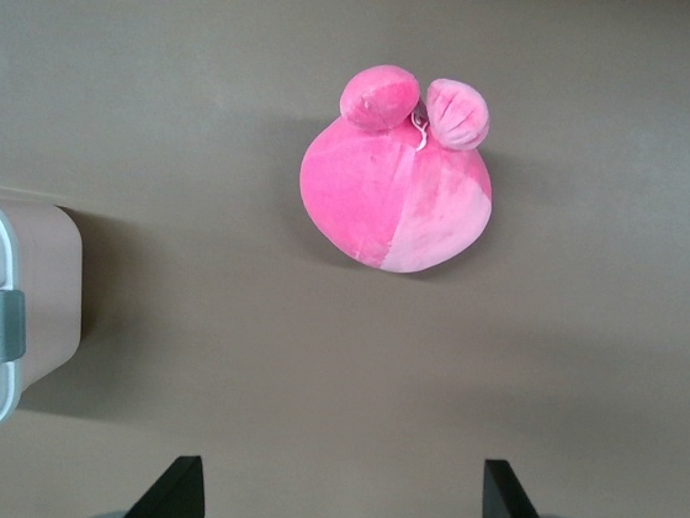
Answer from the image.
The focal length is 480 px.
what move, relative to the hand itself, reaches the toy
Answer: right 1.1 in, then up 4.7 in, then forward 9.5 in
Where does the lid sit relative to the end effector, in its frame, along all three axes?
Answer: left 12.3 in, then up 1.2 in, then forward 10.0 in
